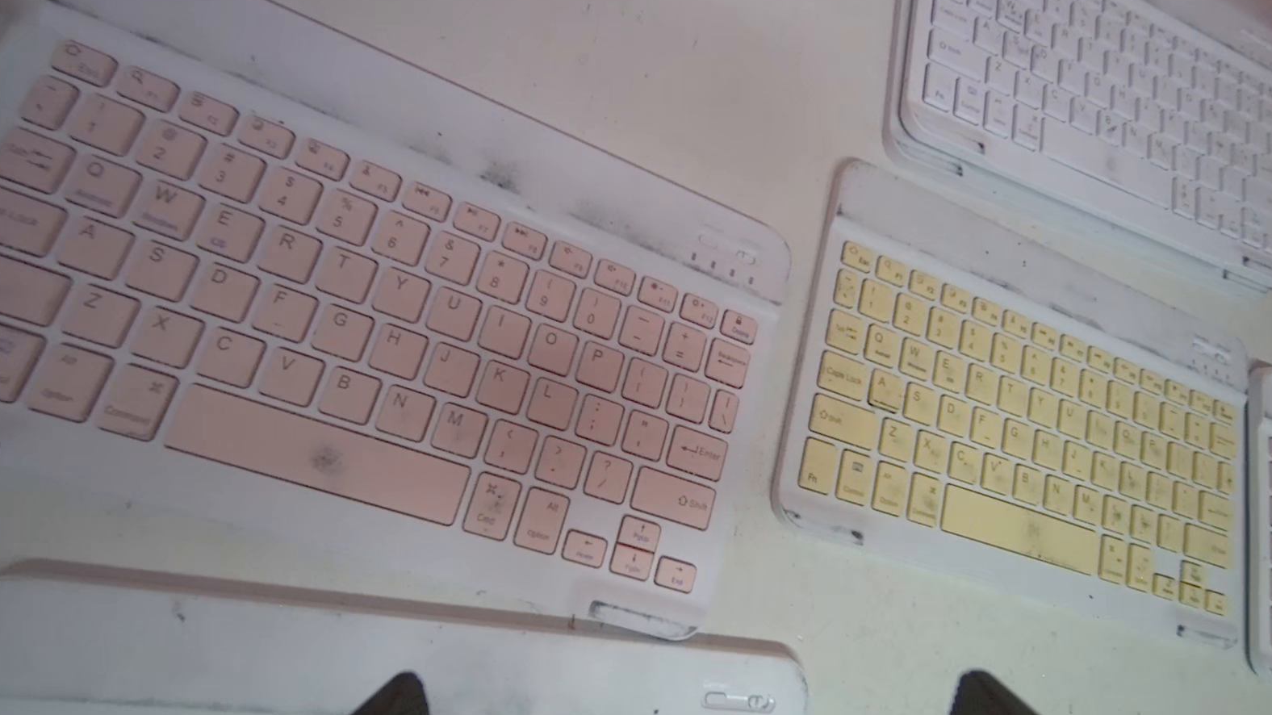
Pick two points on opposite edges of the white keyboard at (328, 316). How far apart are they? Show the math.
True size ≈ 15.0 cm
Endpoints: (271, 528), (398, 62)
Apparent size = √((398 - 271)² + (528 - 62)²) = 483 px
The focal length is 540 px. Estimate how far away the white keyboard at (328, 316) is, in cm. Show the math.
Distance from the camera = focal length · true size / apparent size = 540 · 15.0 / 483 = 16.8 cm
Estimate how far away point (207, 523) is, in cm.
15.8
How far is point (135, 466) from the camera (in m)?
0.154
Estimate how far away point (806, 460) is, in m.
0.210
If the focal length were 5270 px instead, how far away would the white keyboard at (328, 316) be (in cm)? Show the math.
Distance from the camera = focal length · true size / apparent size = 5270 · 15.0 / 483 = 163.7 cm
